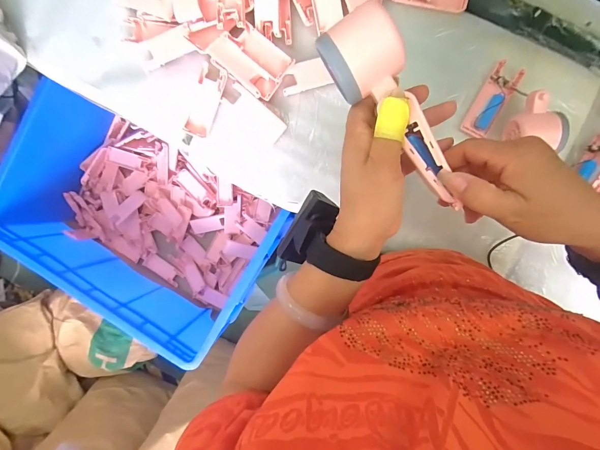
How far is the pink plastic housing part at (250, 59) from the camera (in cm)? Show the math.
Edge pixels: (221, 34), (279, 84)
True span ~ 11.4 cm
Span in the image = sqrt((279 - 221)**2 + (84 - 34)**2) = 77 px
Focal length ~ 310 px
Distance = focal length * true span / span in the image = 310 * 11.4 / 77 = 45.9 cm
